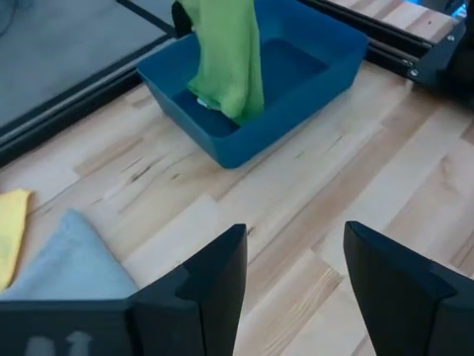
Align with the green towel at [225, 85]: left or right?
left

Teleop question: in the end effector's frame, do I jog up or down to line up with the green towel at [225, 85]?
up

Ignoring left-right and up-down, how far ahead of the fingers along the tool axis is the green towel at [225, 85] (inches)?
12.0

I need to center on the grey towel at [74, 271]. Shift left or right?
left

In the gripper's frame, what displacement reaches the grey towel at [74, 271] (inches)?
left: 7.7, down: 5.2 and forward: 6.4

